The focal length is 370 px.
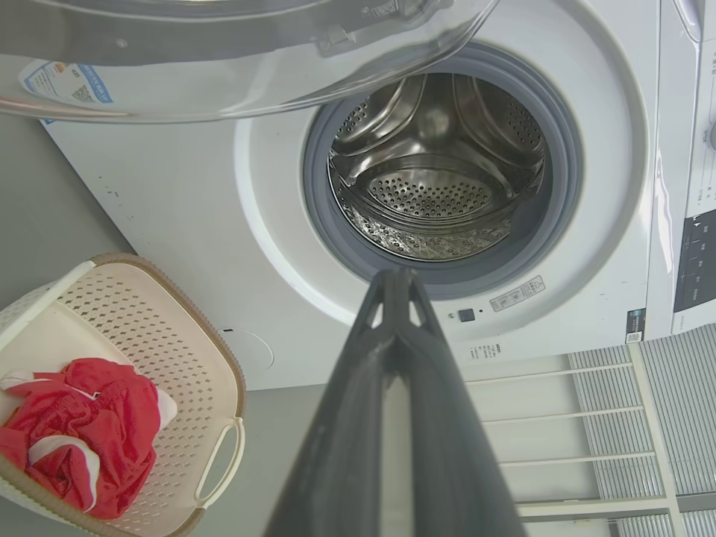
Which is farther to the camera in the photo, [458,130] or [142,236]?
[142,236]

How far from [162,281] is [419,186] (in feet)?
1.137

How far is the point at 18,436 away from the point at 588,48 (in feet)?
2.222

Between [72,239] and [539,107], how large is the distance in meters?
0.621

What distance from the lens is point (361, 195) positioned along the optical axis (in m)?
0.516

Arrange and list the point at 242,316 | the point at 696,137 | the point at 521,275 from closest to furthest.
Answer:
1. the point at 696,137
2. the point at 521,275
3. the point at 242,316

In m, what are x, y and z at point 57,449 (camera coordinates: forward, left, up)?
(0.376, 0.289, -0.174)

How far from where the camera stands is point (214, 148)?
18.24 inches

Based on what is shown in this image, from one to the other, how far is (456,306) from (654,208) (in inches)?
11.29

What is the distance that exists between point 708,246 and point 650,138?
188mm

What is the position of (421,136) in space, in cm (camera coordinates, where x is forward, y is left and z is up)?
(45.0, -7.9, 16.7)

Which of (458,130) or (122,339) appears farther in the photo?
(122,339)

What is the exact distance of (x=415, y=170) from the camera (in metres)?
0.478

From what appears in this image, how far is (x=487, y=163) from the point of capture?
17.31 inches

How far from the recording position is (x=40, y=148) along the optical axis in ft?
1.690

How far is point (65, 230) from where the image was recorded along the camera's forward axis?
1.723 ft

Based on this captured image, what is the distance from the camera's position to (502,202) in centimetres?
45.7

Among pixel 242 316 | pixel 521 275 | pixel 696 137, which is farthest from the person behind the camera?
pixel 242 316

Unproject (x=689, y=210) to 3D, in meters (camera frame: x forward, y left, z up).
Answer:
(0.390, -0.402, 0.070)

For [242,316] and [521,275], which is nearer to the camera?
[521,275]

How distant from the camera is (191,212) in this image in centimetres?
52.7

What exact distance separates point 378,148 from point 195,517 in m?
0.501

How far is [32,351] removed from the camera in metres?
0.461
